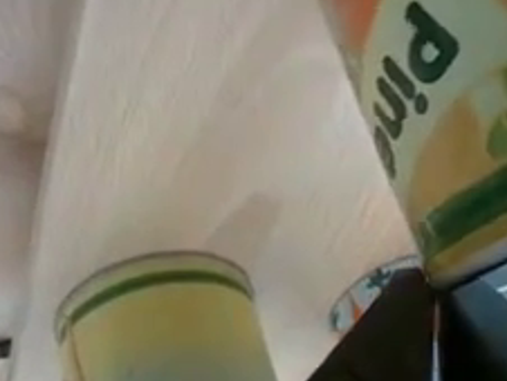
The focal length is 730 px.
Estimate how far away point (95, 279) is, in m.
0.227
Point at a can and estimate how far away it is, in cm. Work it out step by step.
Location: (167, 370)
Opposite edges: (61, 362), (262, 341)
Apparent span = sqrt((262 - 61)**2 + (362 - 341)**2) = 202 px
Physical span ~ 6.1 cm
Depth = focal length * physical span / apparent span = 730 * 6.1 / 202 = 22.0 cm
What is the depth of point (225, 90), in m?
0.195
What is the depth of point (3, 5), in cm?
20.5
